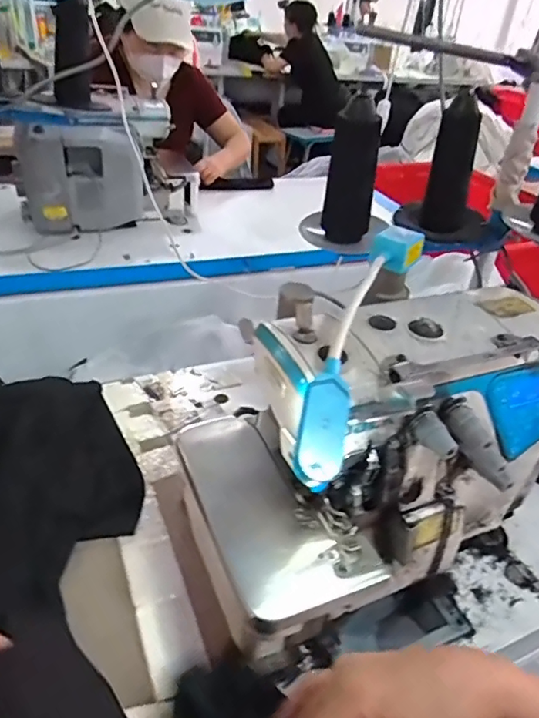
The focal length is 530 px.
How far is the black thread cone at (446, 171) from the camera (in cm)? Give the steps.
Edges: (463, 90), (440, 234)
Real size ≈ 19.3 cm
Size in pixels = sqrt((463 - 440)^2 + (234 - 90)^2) = 146 px
Distance from the camera = focal length * real size / size in pixels = 530 * 19.3 / 146 = 70.1 cm
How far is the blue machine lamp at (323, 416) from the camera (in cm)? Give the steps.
Edges: (335, 358), (314, 490)
Real size ≈ 9.1 cm
Size in pixels = sqrt((335 - 314)^2 + (490 - 358)^2) = 134 px
Distance from the camera = focal length * real size / size in pixels = 530 * 9.1 / 134 = 36.0 cm
